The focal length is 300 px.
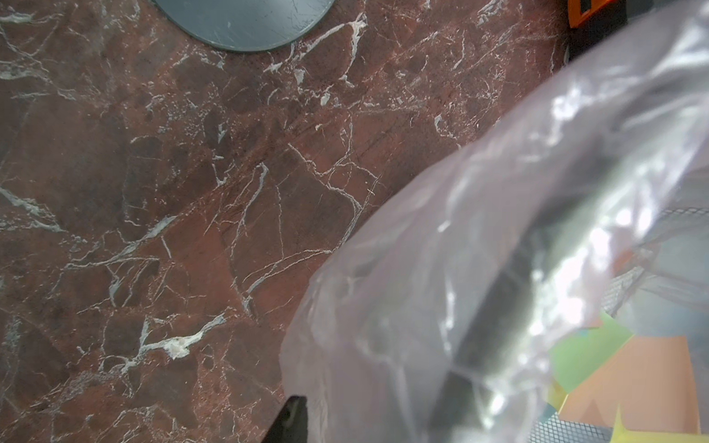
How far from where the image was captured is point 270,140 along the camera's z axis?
30.3 centimetres

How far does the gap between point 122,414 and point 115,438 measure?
0.025 metres

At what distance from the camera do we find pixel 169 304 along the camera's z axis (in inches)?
11.87

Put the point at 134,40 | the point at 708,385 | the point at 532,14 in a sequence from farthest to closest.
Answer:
1. the point at 532,14
2. the point at 134,40
3. the point at 708,385

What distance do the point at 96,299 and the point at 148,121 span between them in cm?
17.1

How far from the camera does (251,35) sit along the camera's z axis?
0.949 feet

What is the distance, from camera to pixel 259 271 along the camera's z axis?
30.6 centimetres

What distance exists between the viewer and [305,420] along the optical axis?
3.53 inches

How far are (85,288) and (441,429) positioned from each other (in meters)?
0.364

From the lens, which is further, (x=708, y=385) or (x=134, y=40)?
(x=134, y=40)

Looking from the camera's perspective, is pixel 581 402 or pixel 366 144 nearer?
pixel 581 402

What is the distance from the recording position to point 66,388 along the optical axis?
29.7 centimetres

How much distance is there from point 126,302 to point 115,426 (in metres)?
0.120

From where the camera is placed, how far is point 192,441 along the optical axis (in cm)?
30.6

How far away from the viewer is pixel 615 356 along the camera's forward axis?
18.4cm

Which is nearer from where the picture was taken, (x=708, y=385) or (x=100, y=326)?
(x=708, y=385)

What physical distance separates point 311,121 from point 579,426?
0.318 metres

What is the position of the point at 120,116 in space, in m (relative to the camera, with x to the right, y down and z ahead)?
(-0.222, -0.093, 0.294)

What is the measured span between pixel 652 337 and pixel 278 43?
354 millimetres

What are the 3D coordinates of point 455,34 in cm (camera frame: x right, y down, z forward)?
(10.1, -17.6, 31.2)

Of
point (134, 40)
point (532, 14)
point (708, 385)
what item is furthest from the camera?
point (532, 14)

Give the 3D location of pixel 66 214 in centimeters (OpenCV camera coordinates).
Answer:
(-27.6, -0.6, 29.3)

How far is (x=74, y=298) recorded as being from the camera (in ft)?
0.970
